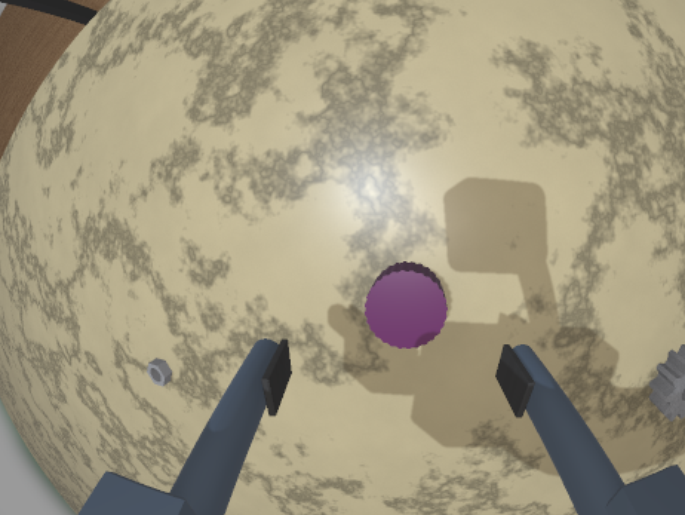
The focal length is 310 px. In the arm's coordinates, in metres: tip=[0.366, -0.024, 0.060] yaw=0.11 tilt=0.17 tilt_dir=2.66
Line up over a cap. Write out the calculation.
Cap: pixel (406, 306)
Going straight down, the gripper lands at: (402, 323)
Error right in the image: about 0.001 m
Error up in the image: about 0.009 m
Image right, in the arm's axes = (cos(yaw), sin(yaw)) = (cos(0.11), sin(0.11)) = (0.994, 0.110)
Image up, in the arm's axes = (-sin(yaw), cos(yaw)) = (-0.110, 0.994)
Move = error right * image right + error up * image up = 0.001 * (0.994, 0.110) + 0.009 * (-0.110, 0.994) = (0.000, 0.009) m
Goal = tip + move = (0.366, -0.024) + (0.000, 0.009) = (0.366, -0.015) m
Distance to move = sqrt(0.000^2 + 0.009^2) = 0.009 m
Lined up to begin with (within 0.02 m)? 0.009 < 0.02, so yes
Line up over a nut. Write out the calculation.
Nut: pixel (162, 368)
Going straight down, the gripper lands at: (402, 323)
Error right in the image: about -0.181 m
Error up in the image: about -0.064 m
Image right, in the arm's axes = (cos(yaw), sin(yaw)) = (cos(0.11), sin(0.11)) = (0.994, 0.110)
Image up, in the arm's axes = (-sin(yaw), cos(yaw)) = (-0.110, 0.994)
Move = error right * image right + error up * image up = -0.181 * (0.994, 0.110) + (-0.064) * (-0.110, 0.994) = (-0.173, -0.084) m
Goal = tip + move = (0.366, -0.024) + (-0.173, -0.084) = (0.193, -0.108) m
Distance to move = sqrt((-0.173)^2 + (-0.084)^2) = 0.192 m
Lined up to begin with (within 0.02 m)? 0.192 >= 0.02, so no
